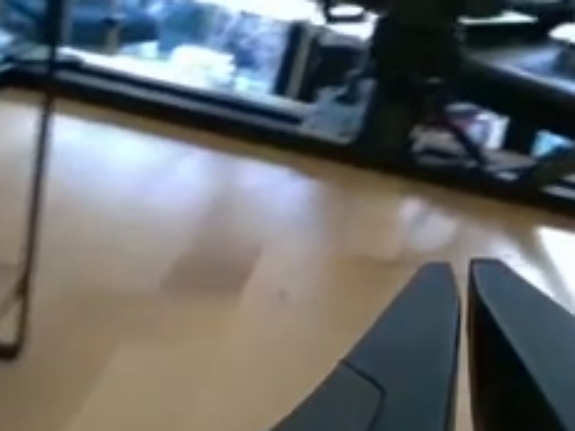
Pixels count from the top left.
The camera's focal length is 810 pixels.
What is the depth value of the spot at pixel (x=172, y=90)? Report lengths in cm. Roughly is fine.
Approximately 81 centimetres.
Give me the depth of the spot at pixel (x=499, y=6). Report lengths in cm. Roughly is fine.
Around 54 centimetres.
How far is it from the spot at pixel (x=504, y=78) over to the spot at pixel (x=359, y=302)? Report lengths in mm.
I'd say 590 millimetres.
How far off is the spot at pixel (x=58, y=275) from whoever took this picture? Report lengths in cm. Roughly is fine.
It's 48 centimetres away.
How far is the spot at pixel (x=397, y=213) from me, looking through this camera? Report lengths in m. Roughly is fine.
Close to 0.67 metres.
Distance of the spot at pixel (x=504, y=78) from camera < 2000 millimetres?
Yes.
